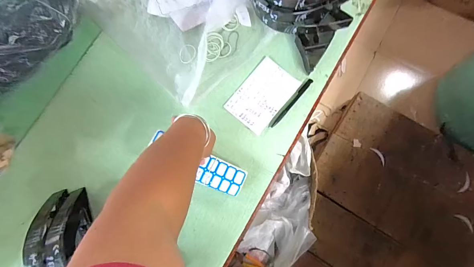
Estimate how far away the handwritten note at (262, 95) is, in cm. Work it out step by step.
Edge pixels: (284, 69), (241, 122)
True size ≈ 15.3 cm
Apparent size = √((284 − 241)² + (122 − 69)²) = 68 px
Focal length ≈ 260 px
Distance = focal length × true size / apparent size = 260 × 15.3 / 68 = 58.5 cm
